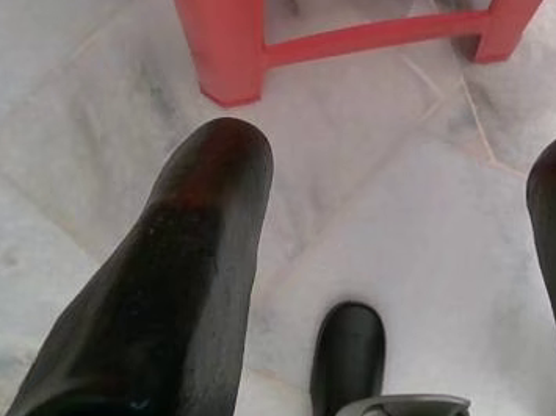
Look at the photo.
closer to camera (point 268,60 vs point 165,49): point 268,60
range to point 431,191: 65 cm
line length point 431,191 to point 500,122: 11 cm
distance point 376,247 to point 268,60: 23 cm
